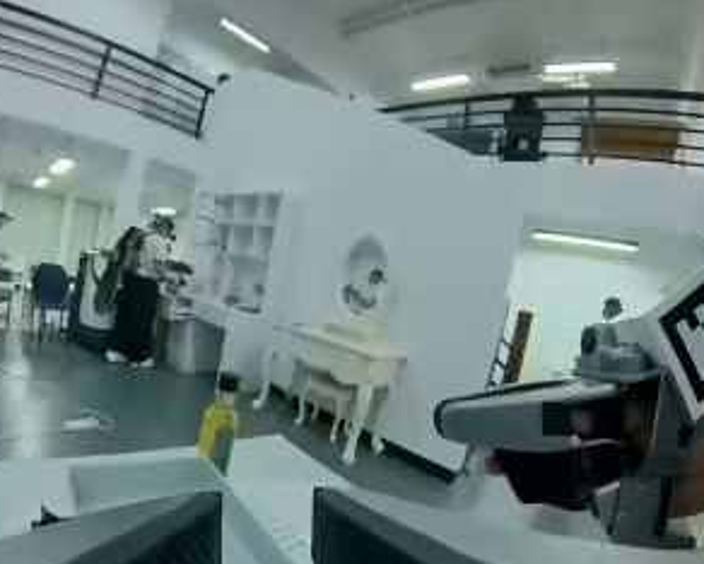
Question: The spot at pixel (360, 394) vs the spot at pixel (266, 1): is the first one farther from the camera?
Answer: no

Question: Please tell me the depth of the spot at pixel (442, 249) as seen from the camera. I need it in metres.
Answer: 2.56

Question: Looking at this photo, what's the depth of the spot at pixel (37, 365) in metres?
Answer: 2.28

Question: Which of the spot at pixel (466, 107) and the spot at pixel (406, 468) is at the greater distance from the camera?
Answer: spot at pixel (466, 107)

